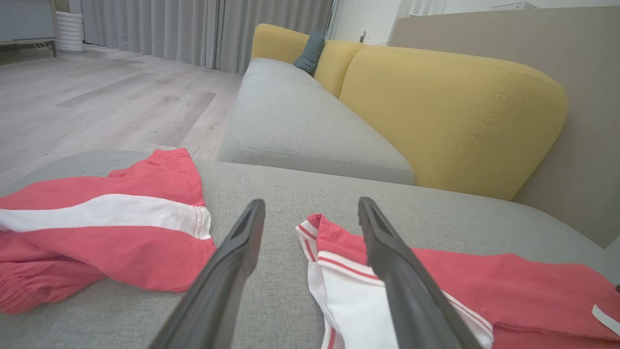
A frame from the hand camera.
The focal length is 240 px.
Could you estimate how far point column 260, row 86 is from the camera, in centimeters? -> 106.1
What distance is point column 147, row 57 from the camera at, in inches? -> 111.9
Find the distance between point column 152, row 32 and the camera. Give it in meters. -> 2.864
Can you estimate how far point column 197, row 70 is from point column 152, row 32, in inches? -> 30.7
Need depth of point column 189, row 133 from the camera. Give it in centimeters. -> 131.6
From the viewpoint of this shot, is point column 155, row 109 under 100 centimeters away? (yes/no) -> No
